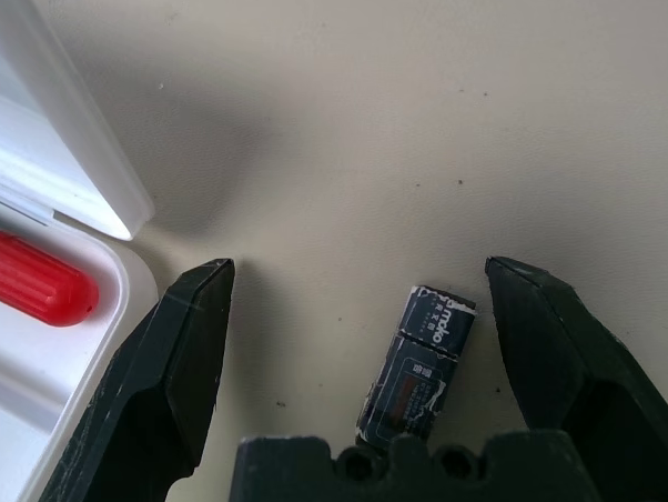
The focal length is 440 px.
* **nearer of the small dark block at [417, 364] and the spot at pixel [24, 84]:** spot at pixel [24, 84]
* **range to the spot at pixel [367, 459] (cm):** 6.2
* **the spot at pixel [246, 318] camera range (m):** 0.120
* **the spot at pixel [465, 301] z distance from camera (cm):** 11.2
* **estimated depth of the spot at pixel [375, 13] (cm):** 13.2
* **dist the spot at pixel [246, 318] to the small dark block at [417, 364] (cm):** 4.8
